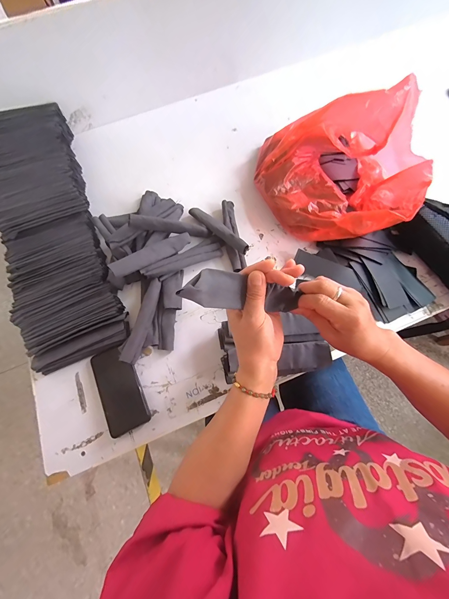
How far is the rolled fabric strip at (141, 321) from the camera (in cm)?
52.1
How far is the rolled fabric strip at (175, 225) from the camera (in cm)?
57.4
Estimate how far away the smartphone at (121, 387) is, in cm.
50.2
